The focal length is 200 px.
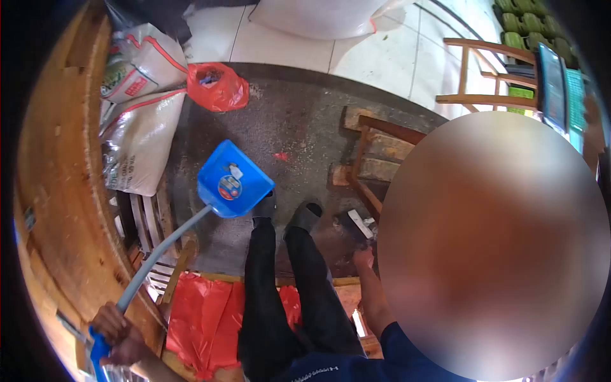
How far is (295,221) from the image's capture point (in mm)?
991

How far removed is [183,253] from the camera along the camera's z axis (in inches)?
31.98

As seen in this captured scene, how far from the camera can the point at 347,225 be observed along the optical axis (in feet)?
3.425

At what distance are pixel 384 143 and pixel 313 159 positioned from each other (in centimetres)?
32.7

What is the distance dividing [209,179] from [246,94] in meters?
0.359

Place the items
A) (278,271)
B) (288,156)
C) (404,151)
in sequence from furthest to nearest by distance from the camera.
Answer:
1. (278,271)
2. (288,156)
3. (404,151)

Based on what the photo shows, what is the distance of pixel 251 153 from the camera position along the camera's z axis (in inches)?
32.57

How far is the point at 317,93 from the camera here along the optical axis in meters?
0.733

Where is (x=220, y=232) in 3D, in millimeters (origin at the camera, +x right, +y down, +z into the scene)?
(-503, 184, 975)

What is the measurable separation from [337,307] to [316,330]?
0.095m

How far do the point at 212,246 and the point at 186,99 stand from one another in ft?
2.634

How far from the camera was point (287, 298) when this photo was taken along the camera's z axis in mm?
717

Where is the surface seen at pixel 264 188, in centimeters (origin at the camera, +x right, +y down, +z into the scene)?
(-17.9, -3.6, 70.6)

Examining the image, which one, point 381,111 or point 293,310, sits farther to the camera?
point 381,111

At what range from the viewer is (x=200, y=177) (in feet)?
2.048

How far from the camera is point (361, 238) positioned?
3.605 ft

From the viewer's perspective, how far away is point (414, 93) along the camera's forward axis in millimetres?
742

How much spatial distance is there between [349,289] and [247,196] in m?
0.762

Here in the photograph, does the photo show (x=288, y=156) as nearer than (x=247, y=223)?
Yes

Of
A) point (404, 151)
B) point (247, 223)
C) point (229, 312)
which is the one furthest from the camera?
point (247, 223)

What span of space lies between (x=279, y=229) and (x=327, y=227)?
0.252 meters

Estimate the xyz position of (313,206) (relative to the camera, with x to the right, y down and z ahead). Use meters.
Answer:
(0.005, 0.041, 0.953)

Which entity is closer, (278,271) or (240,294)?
(240,294)
